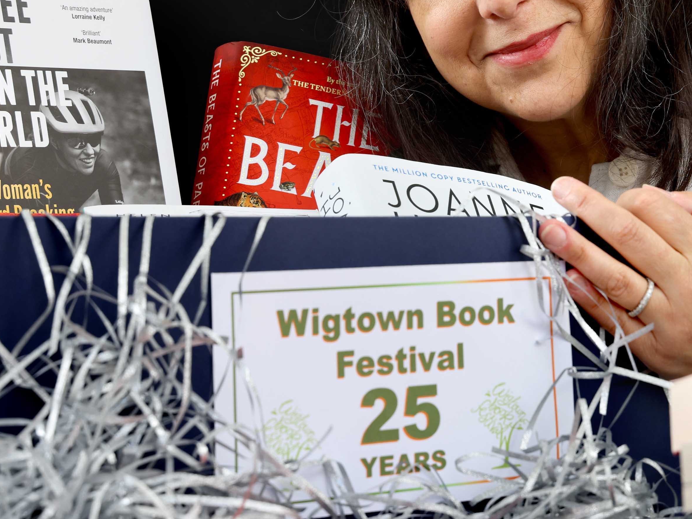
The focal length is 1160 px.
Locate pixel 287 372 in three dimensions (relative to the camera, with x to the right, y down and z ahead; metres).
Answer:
(-0.04, 0.07, 0.76)

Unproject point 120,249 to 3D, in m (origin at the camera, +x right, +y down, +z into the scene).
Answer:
(-0.14, -0.01, 0.73)

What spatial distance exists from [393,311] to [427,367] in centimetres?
5

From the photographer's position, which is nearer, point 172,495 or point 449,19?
point 172,495

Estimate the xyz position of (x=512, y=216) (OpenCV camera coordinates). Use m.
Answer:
(0.12, -0.03, 0.83)

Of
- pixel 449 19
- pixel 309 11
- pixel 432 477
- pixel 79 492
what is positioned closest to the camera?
pixel 79 492

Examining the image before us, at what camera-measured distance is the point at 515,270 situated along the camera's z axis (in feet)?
2.70

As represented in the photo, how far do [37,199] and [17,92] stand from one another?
0.11 metres

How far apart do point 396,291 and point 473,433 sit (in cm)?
11

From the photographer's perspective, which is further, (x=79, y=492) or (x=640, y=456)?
(x=640, y=456)

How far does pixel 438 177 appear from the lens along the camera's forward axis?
0.92 meters

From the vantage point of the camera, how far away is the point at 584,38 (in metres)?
1.43

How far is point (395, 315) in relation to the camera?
2.58 ft

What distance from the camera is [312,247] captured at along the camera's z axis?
30.2 inches

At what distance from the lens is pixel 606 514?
758 millimetres

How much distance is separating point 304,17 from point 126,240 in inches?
44.6

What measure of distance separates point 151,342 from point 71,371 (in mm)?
51

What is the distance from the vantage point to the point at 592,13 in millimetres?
1421

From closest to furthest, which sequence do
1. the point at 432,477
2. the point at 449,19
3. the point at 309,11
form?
the point at 432,477, the point at 449,19, the point at 309,11

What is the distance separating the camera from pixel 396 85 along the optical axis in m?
1.56

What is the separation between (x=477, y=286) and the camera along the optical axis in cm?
81

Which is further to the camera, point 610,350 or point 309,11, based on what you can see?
point 309,11

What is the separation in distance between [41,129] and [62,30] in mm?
117
